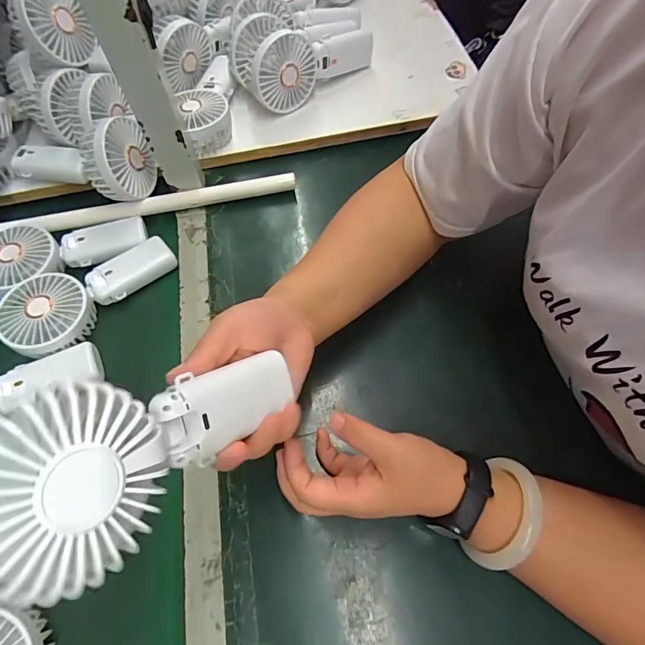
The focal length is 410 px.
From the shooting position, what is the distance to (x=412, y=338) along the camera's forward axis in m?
0.424

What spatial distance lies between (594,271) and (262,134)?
407 mm

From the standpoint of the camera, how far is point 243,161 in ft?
1.697

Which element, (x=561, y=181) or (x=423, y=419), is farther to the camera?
(x=423, y=419)

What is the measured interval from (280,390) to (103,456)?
117 millimetres

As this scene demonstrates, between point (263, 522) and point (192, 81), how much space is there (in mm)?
555

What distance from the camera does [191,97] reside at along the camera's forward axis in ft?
1.629

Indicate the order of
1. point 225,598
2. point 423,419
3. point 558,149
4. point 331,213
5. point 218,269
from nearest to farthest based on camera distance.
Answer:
point 558,149 → point 225,598 → point 423,419 → point 218,269 → point 331,213

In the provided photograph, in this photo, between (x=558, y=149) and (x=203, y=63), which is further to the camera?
(x=203, y=63)

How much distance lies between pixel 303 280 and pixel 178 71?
0.394 m

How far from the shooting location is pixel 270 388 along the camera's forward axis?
0.862 feet

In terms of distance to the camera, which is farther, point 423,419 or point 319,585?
point 423,419

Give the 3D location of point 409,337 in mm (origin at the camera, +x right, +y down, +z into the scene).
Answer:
(88, 14, 425)

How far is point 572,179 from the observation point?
251mm

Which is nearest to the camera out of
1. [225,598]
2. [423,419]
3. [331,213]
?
[225,598]

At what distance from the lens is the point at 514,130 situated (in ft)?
0.898

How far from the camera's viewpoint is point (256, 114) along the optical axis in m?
0.529

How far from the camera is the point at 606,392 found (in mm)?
266

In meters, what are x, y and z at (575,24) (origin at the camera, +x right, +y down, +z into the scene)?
(0.130, -0.154, 0.214)

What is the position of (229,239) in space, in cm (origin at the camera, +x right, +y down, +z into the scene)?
(-10.8, -9.6, 46.2)

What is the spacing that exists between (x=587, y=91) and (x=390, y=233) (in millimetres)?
162

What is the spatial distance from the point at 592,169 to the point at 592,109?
0.105 feet

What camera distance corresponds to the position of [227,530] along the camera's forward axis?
335 millimetres
